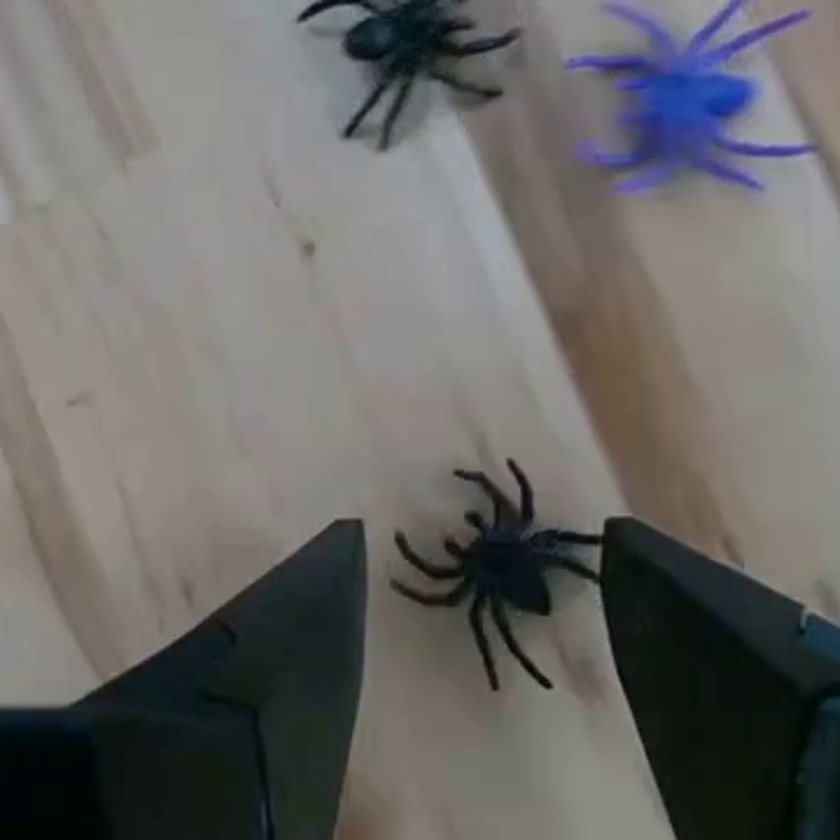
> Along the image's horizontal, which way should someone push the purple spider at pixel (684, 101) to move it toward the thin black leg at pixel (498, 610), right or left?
left
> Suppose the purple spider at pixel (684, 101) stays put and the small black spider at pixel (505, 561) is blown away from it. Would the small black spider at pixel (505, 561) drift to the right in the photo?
no
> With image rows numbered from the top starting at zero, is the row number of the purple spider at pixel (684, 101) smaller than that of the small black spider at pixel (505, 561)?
yes
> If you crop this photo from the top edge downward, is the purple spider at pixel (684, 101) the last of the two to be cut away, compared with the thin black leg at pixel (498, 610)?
no
